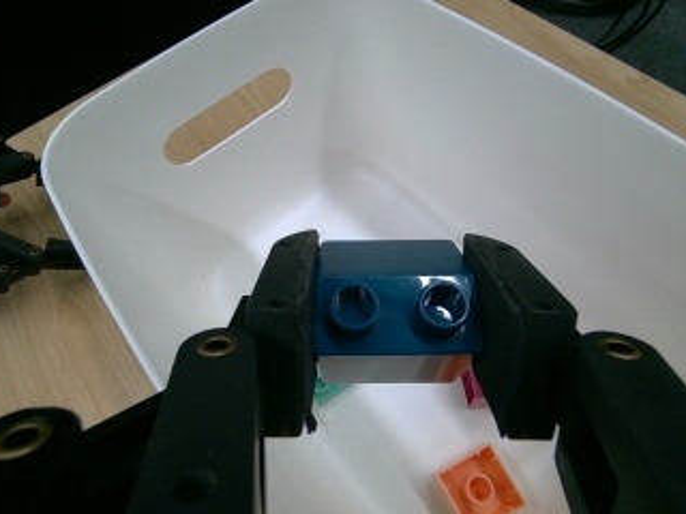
Question: How far from the camera would you say pixel (127, 200) is?
Answer: approx. 0.243m

Question: closer to camera: pixel (13, 264) or pixel (76, 240)?
Answer: pixel (76, 240)

Question: How much depth separates pixel (344, 258) from pixel (436, 440)?
Answer: approx. 0.147m

Question: Please report the distance between the lens and pixel (176, 170).
Answer: approx. 0.259m

